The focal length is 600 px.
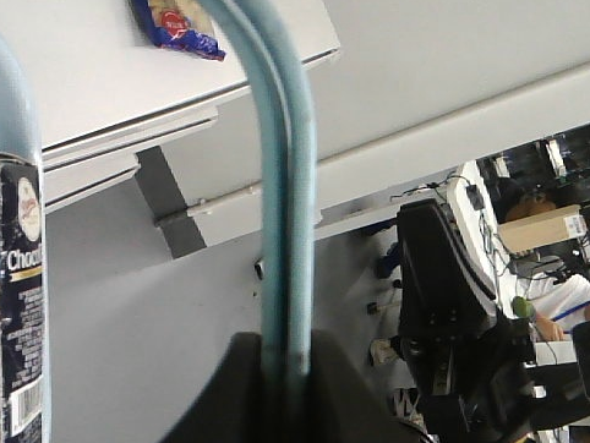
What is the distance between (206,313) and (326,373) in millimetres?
2091

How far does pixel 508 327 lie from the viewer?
0.367m

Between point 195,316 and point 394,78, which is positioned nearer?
point 394,78

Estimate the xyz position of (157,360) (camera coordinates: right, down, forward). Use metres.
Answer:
(-0.425, 0.430, 1.866)

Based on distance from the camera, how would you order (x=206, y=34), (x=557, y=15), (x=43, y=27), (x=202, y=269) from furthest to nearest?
1. (x=202, y=269)
2. (x=557, y=15)
3. (x=206, y=34)
4. (x=43, y=27)

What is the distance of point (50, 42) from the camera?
20.76 inches

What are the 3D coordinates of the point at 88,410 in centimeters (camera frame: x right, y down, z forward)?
(-50.7, 46.5, 148.6)

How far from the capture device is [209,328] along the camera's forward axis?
214.1 centimetres

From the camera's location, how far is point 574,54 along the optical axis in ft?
4.274

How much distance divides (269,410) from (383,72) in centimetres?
139.1

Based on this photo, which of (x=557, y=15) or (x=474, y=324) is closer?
(x=474, y=324)

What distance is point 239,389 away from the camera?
90mm

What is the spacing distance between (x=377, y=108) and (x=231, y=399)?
4.702 ft

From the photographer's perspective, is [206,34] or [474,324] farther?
[206,34]

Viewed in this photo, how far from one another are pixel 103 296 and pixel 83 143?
50.07 inches

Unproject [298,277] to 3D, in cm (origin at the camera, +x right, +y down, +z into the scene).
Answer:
(0.1, 0.9, 9.6)

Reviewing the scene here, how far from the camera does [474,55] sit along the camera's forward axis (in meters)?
1.351

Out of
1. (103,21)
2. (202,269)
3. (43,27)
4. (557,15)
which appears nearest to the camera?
(43,27)

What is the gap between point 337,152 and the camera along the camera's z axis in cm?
156.5

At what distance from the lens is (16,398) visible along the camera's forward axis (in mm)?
229

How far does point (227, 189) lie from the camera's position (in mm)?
1859

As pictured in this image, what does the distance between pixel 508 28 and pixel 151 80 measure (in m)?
0.937

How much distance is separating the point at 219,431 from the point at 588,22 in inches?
55.22
